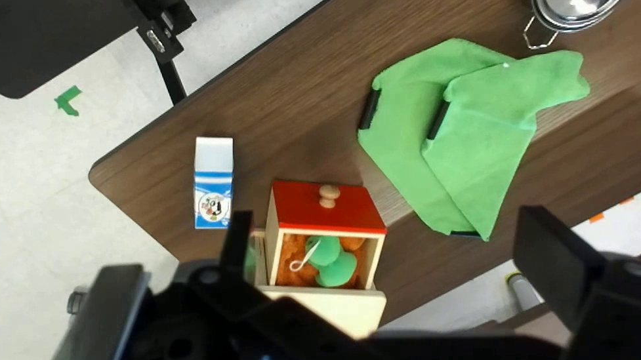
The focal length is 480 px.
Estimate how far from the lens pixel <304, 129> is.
~0.538 m.

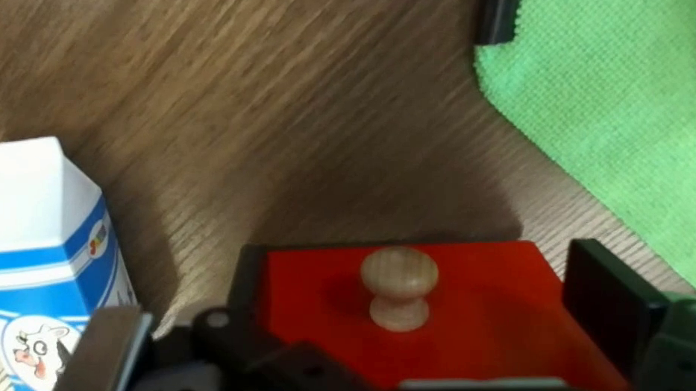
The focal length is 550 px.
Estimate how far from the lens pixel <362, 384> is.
~0.087 m.

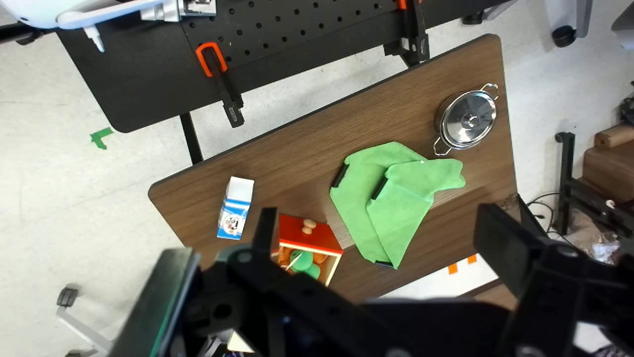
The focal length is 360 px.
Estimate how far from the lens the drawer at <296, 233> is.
~0.626 m.

